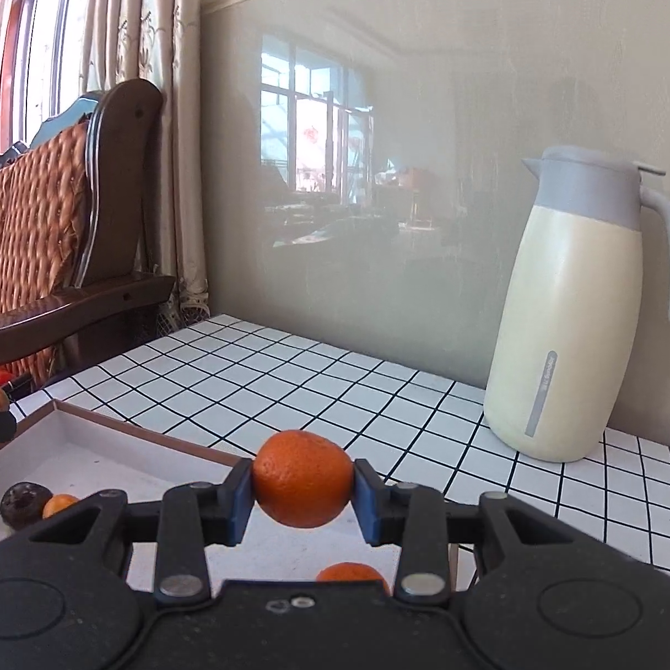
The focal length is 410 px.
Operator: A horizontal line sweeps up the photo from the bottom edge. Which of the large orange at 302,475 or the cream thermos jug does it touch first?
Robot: the large orange
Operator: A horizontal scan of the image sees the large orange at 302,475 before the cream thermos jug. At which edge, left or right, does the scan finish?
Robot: right
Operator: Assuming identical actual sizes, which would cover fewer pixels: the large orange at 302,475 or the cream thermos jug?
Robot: the cream thermos jug
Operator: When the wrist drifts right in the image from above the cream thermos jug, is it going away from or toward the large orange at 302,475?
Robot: away from
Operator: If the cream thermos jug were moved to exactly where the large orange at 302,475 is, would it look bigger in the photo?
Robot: yes
